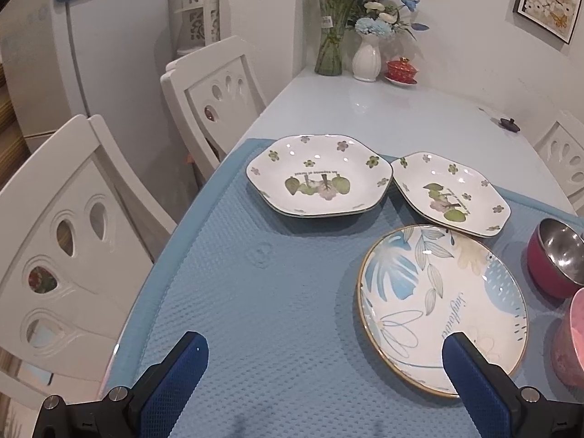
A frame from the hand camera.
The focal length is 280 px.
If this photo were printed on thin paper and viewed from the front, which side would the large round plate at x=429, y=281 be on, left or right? right
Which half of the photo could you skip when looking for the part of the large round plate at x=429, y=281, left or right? left
